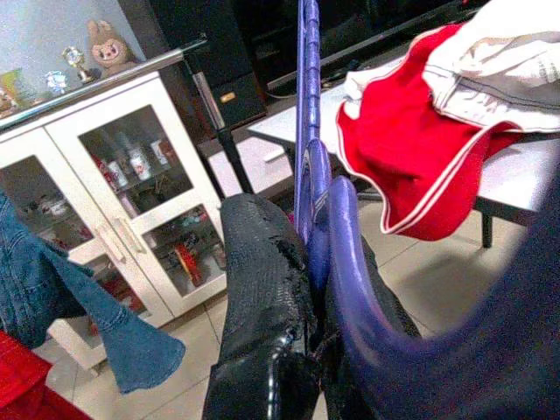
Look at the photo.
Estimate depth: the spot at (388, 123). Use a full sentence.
From the lens, the spot at (388, 123) is about 40.9cm away.
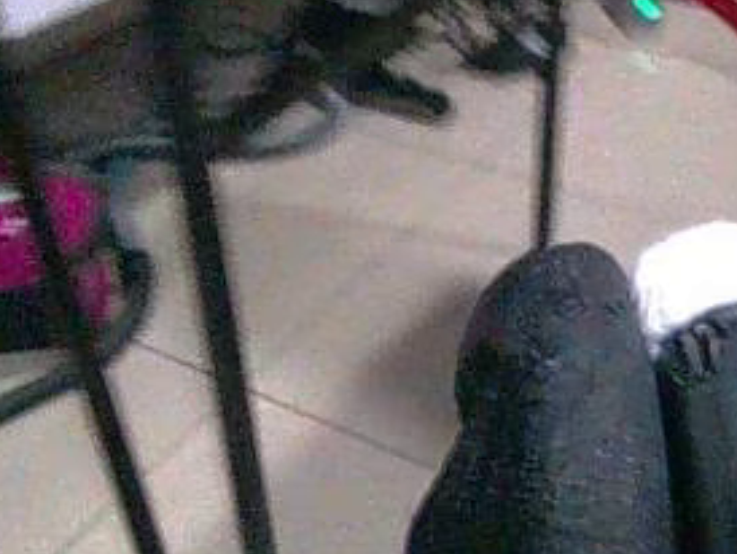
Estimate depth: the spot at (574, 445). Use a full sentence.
From the lens, the spot at (574, 445) is about 6.5cm away.
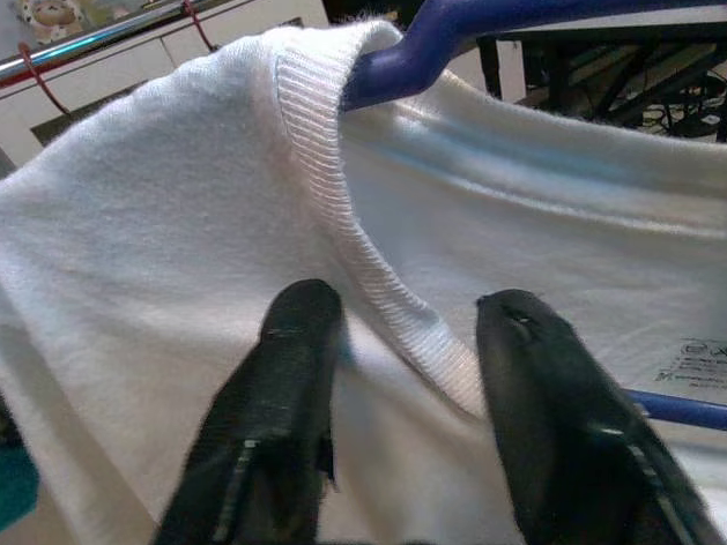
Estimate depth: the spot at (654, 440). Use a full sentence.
From the lens, the spot at (654, 440) is about 6.1cm away.
